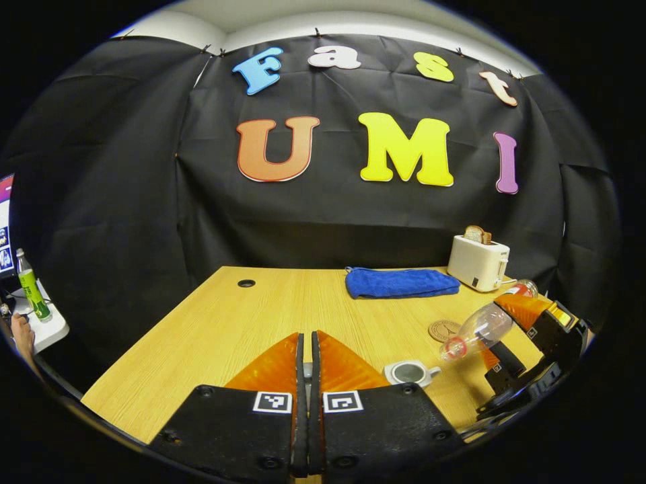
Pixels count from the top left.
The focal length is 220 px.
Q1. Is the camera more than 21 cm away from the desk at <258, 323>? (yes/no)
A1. yes

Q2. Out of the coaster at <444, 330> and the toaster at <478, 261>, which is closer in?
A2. the coaster

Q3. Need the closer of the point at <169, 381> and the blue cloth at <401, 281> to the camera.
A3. the point at <169, 381>

